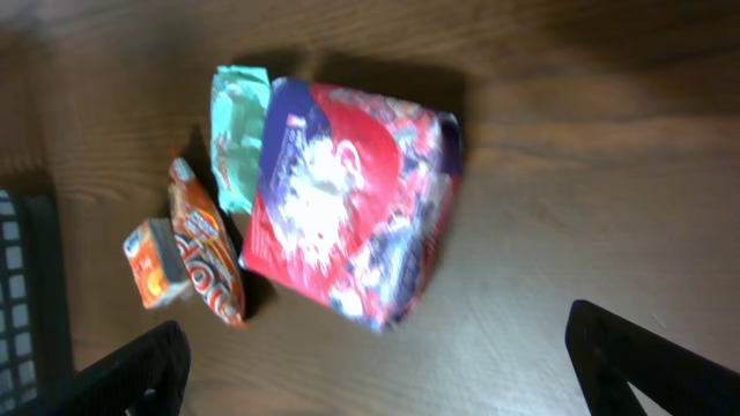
What translation, in centimetres, carries the fingertip point onto the packet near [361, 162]? Express it along the camera axes: x right, y down, z forward. -> [-0.3, -5.8, 10.2]
How far is the long orange-brown snack bar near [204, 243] from the closed-fingertip point along each camera axis (x right, y down, z forward)? Report x, y, z in centimetres, measured from the fingertips. -> [-13.9, -0.3, 22.6]
